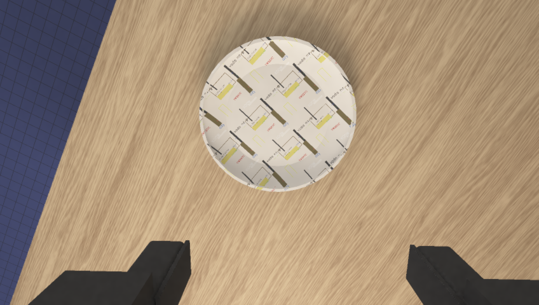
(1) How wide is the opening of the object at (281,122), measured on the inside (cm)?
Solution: 19.7
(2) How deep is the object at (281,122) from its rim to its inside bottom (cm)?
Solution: 1.6
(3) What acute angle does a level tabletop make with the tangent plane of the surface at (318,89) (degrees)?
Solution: 2
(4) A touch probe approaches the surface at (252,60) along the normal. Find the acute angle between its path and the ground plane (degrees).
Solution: 68
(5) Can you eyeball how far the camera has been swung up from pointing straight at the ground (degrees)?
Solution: 17
